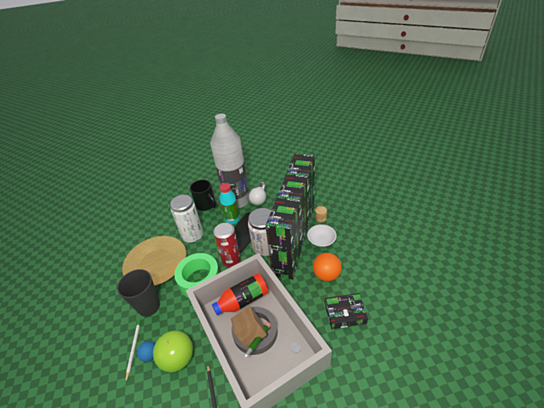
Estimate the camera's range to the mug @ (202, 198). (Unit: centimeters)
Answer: 107.3cm.
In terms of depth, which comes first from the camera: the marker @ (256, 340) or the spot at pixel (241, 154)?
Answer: The marker @ (256, 340).
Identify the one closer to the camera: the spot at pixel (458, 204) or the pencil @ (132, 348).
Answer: The pencil @ (132, 348).
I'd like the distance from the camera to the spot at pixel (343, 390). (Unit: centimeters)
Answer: 68.5cm.
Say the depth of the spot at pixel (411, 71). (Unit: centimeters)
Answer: 177.7cm.
